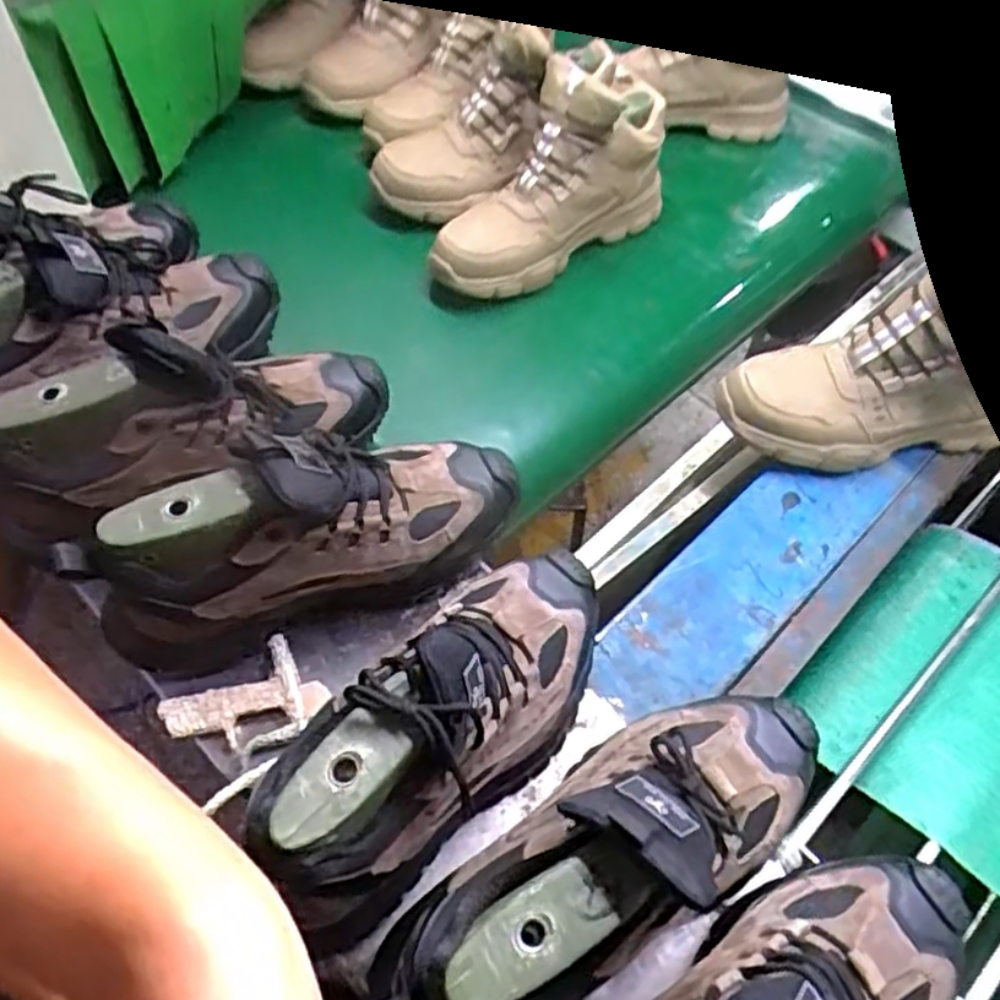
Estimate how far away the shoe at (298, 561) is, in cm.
56.9
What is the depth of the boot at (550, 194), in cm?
82.7
